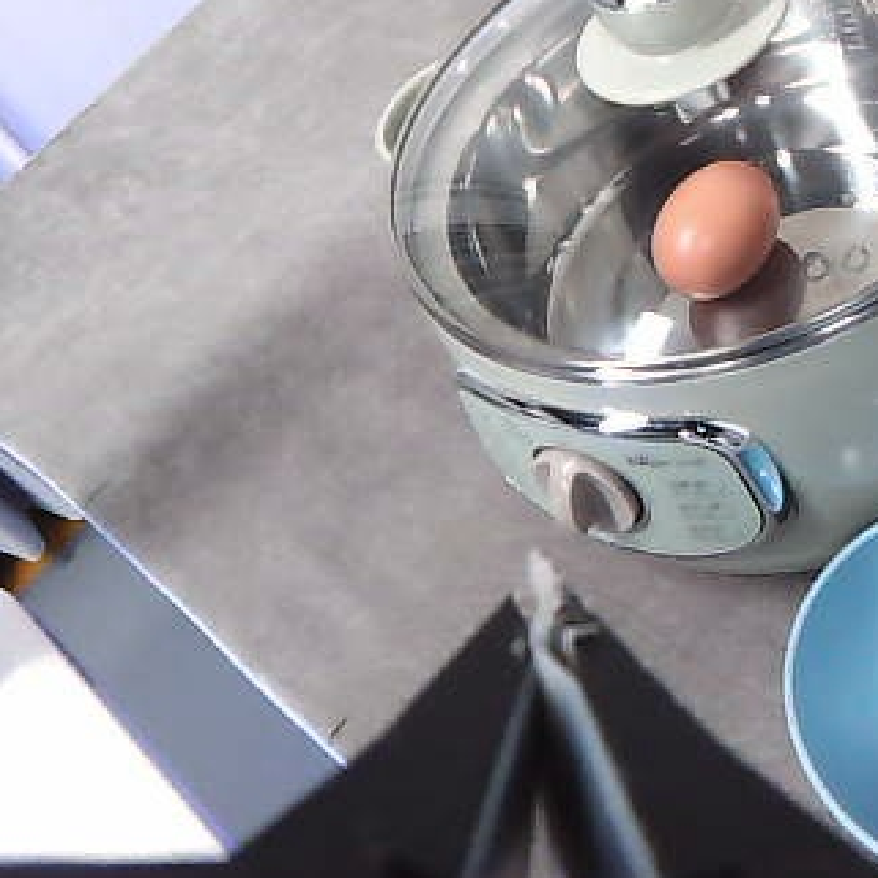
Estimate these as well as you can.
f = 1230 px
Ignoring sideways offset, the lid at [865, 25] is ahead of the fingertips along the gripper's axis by 14 inches.
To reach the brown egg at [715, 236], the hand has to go right.
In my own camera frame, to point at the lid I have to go up.
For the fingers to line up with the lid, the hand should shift 5 inches to the right.
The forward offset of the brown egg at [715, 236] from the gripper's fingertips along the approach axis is 13 inches.
